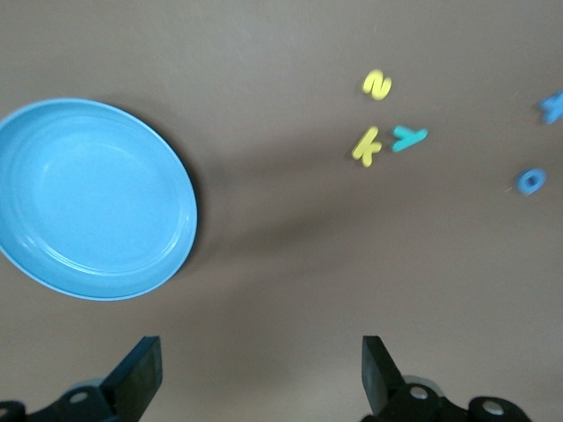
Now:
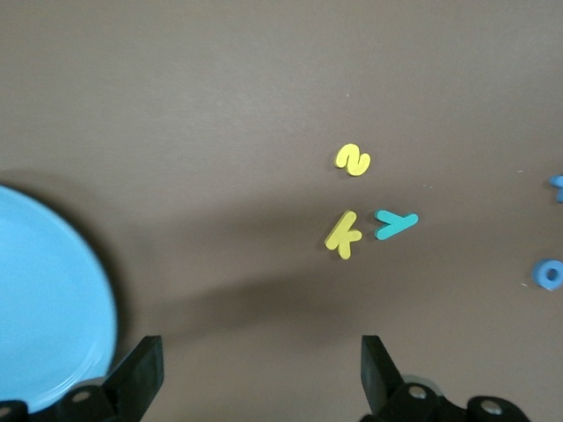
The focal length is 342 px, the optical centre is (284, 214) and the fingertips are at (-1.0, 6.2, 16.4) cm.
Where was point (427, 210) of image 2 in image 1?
[435, 127]
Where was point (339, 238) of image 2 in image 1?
[363, 149]
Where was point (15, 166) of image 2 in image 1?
[113, 90]
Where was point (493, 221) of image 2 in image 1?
[487, 137]
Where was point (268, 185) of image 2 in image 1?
[309, 107]
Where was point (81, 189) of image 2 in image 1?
[165, 110]
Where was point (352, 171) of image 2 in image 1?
[376, 95]
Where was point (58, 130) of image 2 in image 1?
[145, 61]
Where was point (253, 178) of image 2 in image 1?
[297, 101]
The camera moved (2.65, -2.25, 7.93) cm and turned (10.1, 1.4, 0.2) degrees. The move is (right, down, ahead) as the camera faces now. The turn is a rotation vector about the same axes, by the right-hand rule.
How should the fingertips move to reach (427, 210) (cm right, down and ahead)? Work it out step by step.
Same point in image 1: (435, 127)
Lens distortion: small
Without the rotation = (435, 127) rotated by (-10.1, -1.4, -0.2) degrees = (421, 189)
Shift in y = 189 − 210 = -21 px
Pixels from centre = 189 − 214 = -25 px
Depth = (focal length × move down − pixels from centre × move ahead) ÷ shift = (342 × (-2.25) − (-25) × 7.93) ÷ (-21) = (-769.5 − (-198.25)) ÷ (-21) = -571.25 ÷ (-21) = 27.2 cm
Right of the camera = (x − centre x) × depth ÷ focal length = (427 − 284) × 27.2 ÷ 342 = 11.4 cm
Down from the camera = (y − centre y) × depth ÷ focal length = (210 − 214) × 27.2 ÷ 342 = -0.3 cm
From the fingertips = (right, down, depth) − fingertips = (11.4, -0.3, 27.2) − (-1.0, 6.2, 16.4) = (12.4, -6.5, 10.8) cm
Would the fingertips close on that exact spot? no
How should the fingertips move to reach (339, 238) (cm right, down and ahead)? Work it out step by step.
Same point in image 1: (363, 149)
Lens distortion: small
Without the rotation = (363, 149) rotated by (-10.1, -1.4, -0.2) degrees = (353, 210)
Shift in y = 210 − 238 = -28 px
Pixels from centre = 210 − 214 = -4 px
Depth = (focal length × move down − pixels from centre × move ahead) ÷ shift = (342 × (-2.25) − (-4) × 7.93) ÷ (-28) = (-769.5 − (-31.72)) ÷ (-28) = -737.78 ÷ (-28) = 26.3 cm
Right of the camera = (x − centre x) × depth ÷ focal length = (339 − 284) × 26.3 ÷ 342 = 4.2 cm
Down from the camera = (y − centre y) × depth ÷ focal length = (238 − 214) × 26.3 ÷ 342 = 1.8 cm
From the fingertips = (right, down, depth) − fingertips = (4.2, 1.8, 26.3) − (-1.0, 6.2, 16.4) = (5.2, -4.4, 9.9) cm
Would the fingertips close on that exact spot? no
